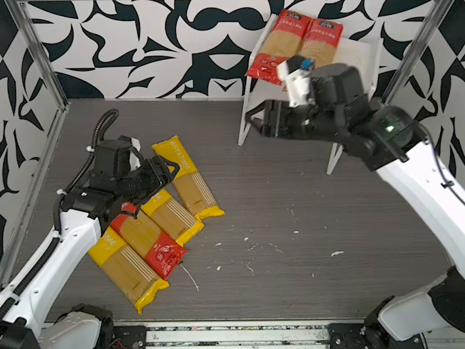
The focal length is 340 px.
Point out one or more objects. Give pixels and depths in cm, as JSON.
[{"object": "aluminium front rail", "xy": [304, 343], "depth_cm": 76.6}]
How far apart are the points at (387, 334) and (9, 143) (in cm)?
101.5
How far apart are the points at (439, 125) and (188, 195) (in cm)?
76.3
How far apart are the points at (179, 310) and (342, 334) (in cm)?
36.8
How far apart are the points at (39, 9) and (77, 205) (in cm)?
71.9
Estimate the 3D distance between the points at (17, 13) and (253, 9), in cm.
68.7
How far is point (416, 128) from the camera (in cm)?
46.4
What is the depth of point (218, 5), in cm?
101.4
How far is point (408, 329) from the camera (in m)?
0.60
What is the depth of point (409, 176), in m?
0.45
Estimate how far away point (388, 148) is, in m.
0.44
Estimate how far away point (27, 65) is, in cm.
108.9
